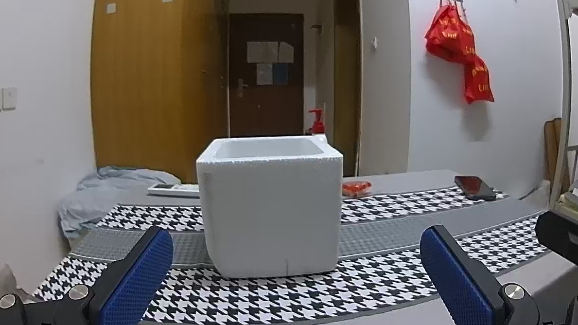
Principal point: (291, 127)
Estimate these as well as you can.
pos of the dark phone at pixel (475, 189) relative to cam, x right, y down, z forward, in cm
(44.6, 12.1, 64.0)
